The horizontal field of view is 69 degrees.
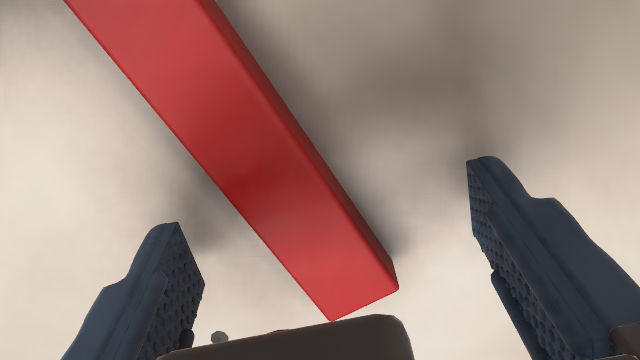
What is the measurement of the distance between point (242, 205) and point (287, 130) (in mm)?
29

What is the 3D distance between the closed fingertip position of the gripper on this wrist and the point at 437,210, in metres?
0.044

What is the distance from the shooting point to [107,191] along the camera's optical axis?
16.6 centimetres

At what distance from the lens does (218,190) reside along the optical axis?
167 millimetres

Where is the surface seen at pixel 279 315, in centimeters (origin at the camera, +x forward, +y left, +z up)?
(19.5, 1.7, -5.6)

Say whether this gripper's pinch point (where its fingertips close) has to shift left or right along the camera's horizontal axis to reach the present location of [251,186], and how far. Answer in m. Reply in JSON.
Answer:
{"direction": "left", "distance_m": 0.024}

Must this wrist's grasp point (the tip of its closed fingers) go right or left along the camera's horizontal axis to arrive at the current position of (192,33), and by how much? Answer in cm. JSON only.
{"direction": "left", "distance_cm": 3.6}

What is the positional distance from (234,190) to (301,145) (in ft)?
0.084

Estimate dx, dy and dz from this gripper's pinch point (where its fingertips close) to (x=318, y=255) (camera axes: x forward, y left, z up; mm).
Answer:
(1, 3, -10)

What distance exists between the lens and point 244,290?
0.188 meters

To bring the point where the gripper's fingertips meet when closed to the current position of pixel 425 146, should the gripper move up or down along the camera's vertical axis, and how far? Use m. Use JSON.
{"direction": "up", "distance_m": 0.027}

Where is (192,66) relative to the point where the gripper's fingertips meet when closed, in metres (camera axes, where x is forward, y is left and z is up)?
(-0.029, 0.037, 0.047)

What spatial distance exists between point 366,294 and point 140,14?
115mm

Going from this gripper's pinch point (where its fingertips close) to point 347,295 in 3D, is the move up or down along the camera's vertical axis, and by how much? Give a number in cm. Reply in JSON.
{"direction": "down", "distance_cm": 2.6}

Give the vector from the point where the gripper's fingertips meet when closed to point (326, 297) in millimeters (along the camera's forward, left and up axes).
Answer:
(10, 0, -27)

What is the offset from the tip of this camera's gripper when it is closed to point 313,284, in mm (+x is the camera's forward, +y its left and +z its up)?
(7, 5, -21)

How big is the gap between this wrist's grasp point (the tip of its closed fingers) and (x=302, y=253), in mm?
13

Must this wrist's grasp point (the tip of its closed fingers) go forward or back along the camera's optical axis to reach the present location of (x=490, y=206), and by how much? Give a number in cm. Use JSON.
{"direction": "back", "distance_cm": 3.4}

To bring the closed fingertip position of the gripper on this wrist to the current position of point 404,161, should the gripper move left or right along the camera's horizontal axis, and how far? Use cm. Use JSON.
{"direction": "right", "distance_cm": 2.7}

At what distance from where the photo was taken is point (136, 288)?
0.413ft
